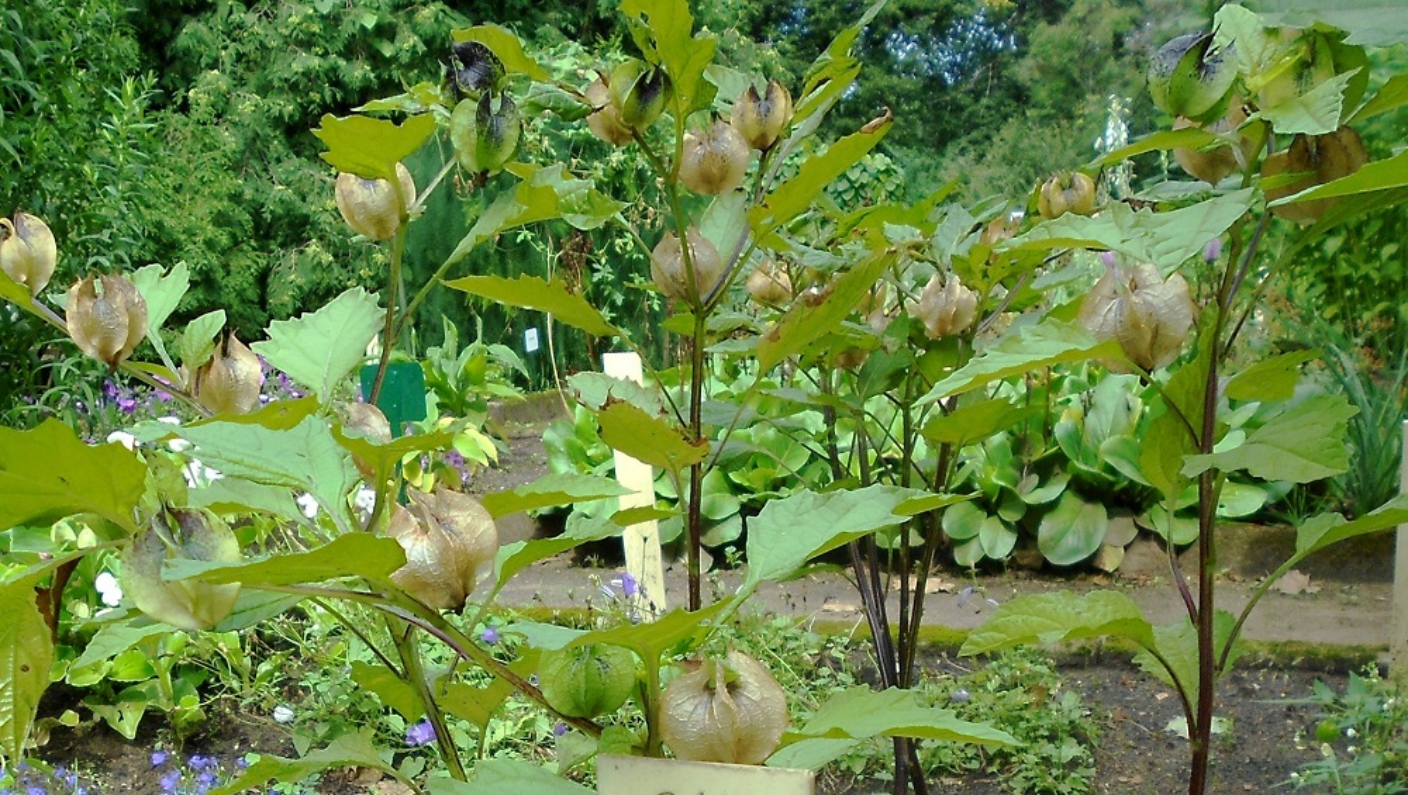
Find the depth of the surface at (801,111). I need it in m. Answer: ~0.619 meters
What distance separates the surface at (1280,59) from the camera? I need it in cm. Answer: ~52.9 centimeters
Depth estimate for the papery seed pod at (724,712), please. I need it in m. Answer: ~0.430 meters
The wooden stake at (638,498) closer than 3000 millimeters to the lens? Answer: yep
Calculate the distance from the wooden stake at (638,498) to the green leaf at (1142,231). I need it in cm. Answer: ~81.6 centimeters
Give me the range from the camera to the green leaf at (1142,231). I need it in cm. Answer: ~51.6 centimeters
